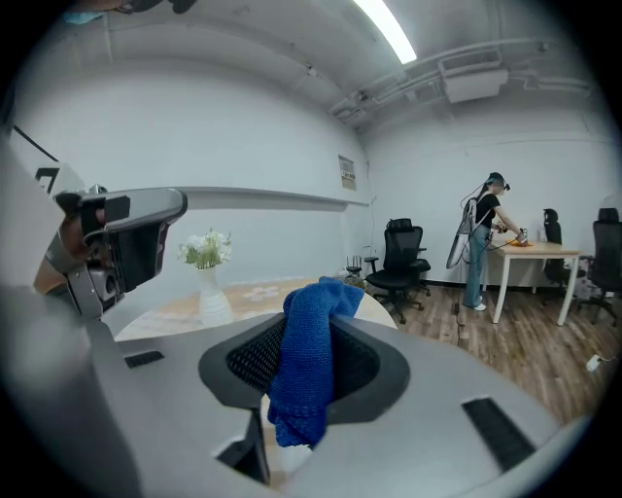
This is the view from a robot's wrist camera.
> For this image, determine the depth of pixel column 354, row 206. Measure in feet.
7.3 feet.
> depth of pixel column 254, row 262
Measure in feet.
4.5 feet.
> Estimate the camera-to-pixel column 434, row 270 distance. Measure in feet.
5.9 feet.
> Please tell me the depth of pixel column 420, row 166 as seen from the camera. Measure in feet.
5.7 feet.
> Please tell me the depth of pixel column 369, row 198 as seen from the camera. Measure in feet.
7.9 feet.
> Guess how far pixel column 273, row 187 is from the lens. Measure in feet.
4.4 feet.
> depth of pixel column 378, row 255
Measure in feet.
8.1 feet.
